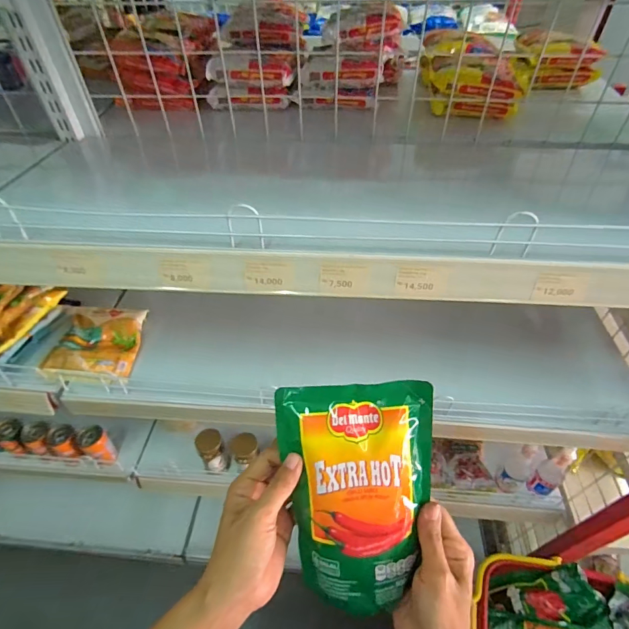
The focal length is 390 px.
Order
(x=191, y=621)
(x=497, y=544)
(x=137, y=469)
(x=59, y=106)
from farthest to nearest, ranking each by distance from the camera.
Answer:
(x=497, y=544) > (x=137, y=469) > (x=59, y=106) > (x=191, y=621)

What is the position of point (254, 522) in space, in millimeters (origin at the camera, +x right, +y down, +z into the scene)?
(-47, 162, 297)

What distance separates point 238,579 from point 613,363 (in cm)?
64.9

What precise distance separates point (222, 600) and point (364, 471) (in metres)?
0.144

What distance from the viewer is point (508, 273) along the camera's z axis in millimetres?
360

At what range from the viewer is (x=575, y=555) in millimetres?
778

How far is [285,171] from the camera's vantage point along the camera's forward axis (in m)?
0.713

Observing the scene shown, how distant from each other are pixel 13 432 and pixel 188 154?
70.0 cm

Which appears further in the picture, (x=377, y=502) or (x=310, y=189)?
(x=310, y=189)

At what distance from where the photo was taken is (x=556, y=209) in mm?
640

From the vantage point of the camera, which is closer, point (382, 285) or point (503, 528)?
point (382, 285)

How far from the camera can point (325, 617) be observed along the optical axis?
1.208 metres

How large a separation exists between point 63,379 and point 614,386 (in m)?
0.852

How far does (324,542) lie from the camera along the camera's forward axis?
328 millimetres

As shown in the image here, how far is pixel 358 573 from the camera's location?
318 millimetres

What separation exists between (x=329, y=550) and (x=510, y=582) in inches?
23.92

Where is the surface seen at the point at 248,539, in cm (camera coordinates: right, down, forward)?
(-5.0, 17.3, 29.3)

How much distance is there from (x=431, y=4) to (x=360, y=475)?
6.149 ft

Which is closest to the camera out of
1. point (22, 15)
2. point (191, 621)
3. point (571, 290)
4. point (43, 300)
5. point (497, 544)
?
point (191, 621)

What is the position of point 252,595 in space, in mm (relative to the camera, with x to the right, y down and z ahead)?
(-49, 220, 297)

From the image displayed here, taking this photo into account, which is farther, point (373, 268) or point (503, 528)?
point (503, 528)

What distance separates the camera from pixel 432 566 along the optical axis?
313mm

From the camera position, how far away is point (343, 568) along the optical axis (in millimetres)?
321
